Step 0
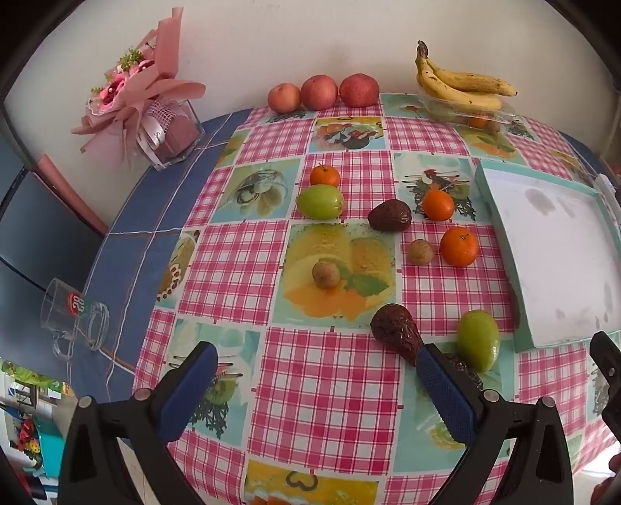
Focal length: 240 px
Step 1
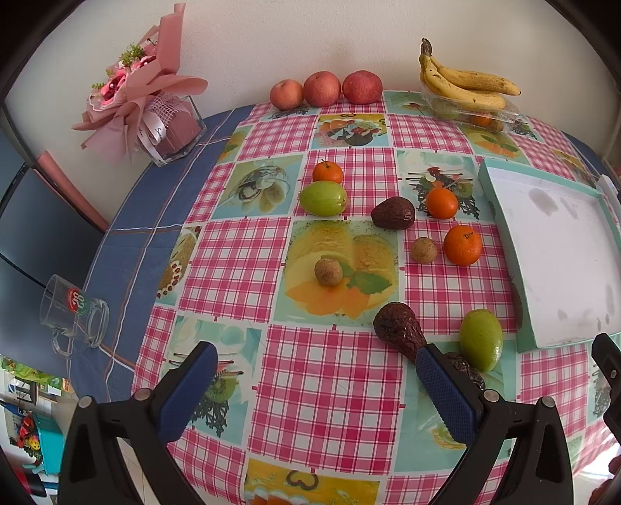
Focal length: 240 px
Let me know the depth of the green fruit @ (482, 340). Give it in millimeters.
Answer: About 144 millimeters.
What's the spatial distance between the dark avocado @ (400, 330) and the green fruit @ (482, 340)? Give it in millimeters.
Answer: About 68 millimeters.
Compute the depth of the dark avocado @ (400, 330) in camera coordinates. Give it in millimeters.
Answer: About 164 millimeters.
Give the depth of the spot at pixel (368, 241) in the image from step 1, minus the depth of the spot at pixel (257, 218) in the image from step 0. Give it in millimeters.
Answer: -49 millimeters.
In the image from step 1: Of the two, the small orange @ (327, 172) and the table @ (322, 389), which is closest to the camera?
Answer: The table.
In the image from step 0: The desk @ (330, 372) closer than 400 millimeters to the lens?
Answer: Yes.
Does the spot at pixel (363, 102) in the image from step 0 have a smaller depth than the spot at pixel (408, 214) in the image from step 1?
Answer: No.
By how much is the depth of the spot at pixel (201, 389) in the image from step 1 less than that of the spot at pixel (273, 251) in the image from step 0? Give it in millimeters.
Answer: 174 millimeters.
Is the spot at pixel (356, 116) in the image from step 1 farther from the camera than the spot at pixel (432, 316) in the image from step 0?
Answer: Yes.
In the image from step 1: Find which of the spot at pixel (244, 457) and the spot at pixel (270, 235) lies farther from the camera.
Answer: The spot at pixel (270, 235).
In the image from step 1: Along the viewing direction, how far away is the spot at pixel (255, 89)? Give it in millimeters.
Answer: About 432 millimeters.
